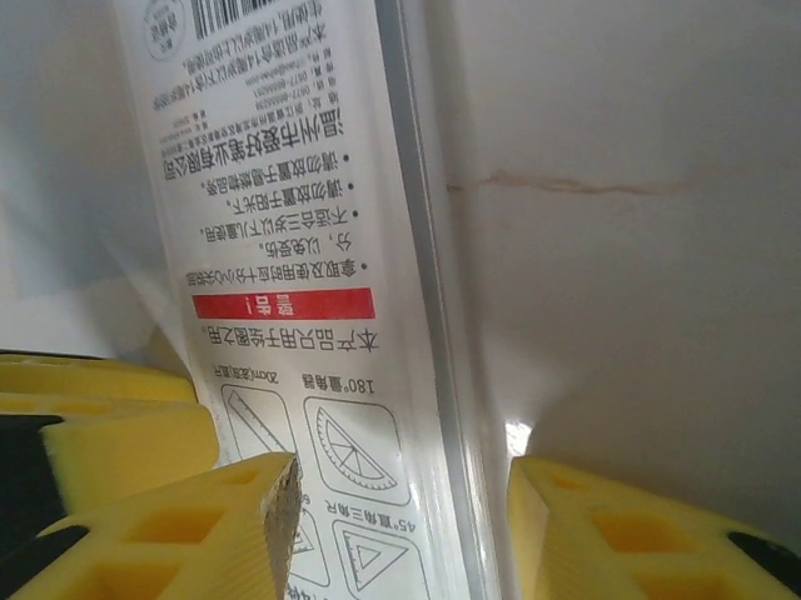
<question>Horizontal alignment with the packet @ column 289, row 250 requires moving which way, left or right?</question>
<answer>left</answer>
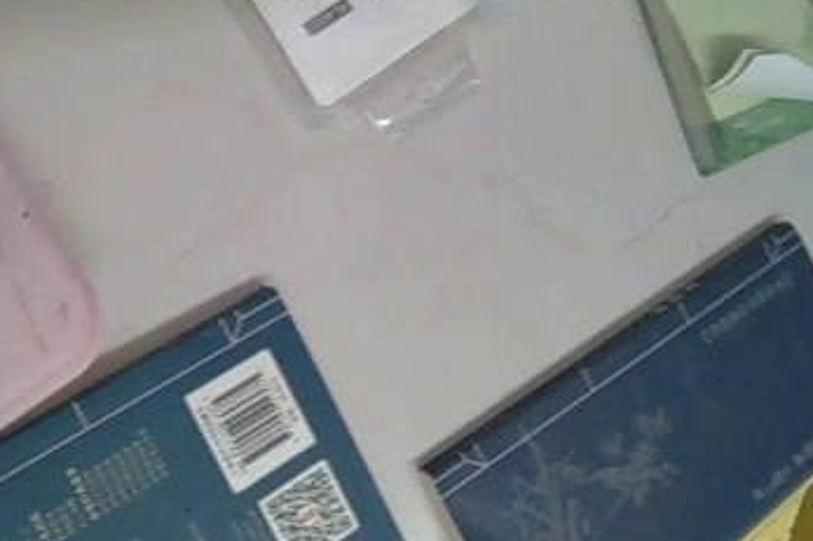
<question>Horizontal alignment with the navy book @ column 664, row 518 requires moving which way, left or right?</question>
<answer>right</answer>
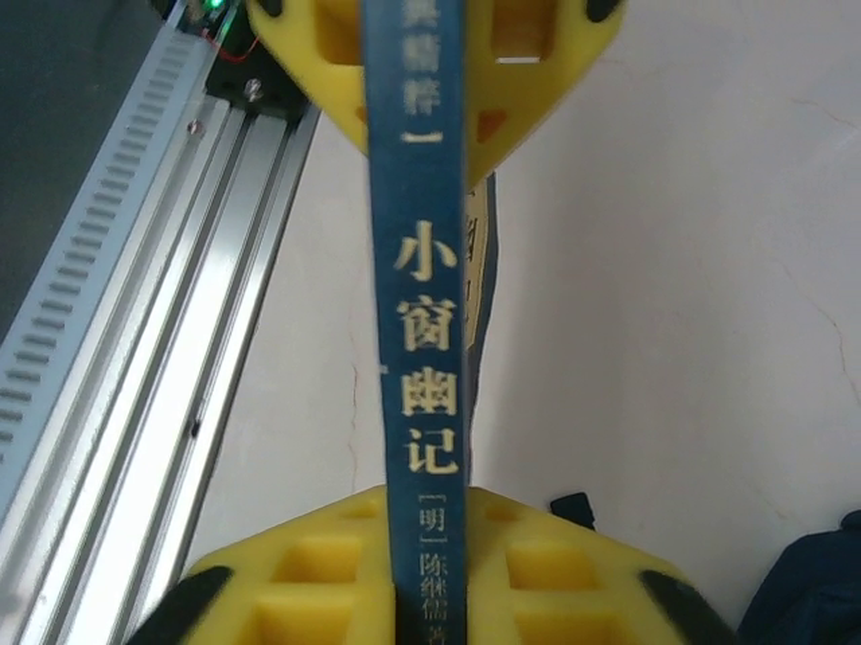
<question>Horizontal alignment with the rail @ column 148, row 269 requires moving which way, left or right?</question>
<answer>left</answer>
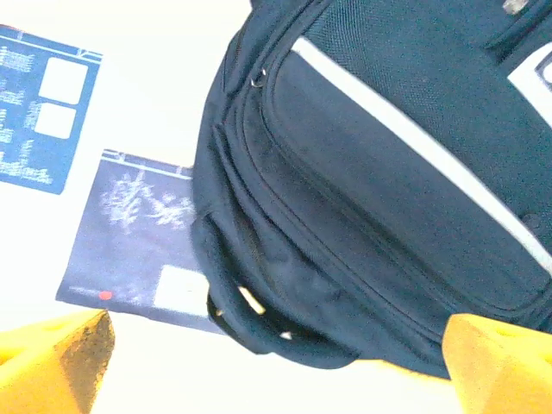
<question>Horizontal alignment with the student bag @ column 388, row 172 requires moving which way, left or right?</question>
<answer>right</answer>
